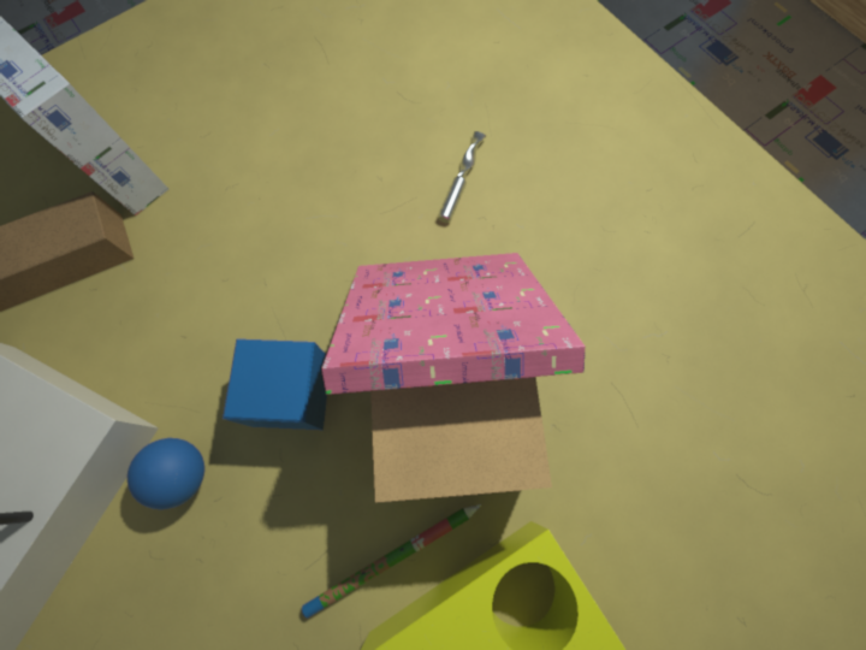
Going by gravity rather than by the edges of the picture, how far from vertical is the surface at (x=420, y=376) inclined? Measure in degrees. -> 49
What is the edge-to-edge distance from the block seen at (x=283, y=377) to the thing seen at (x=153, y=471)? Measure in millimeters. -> 31
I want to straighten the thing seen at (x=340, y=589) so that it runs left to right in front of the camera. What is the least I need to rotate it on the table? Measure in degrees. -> 30
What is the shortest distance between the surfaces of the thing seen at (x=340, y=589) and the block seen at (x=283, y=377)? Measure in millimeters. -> 88
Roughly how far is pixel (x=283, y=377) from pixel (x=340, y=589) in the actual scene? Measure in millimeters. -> 133
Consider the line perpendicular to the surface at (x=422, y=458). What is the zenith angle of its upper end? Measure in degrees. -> 0
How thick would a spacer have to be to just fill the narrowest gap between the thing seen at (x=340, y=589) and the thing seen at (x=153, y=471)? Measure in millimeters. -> 95
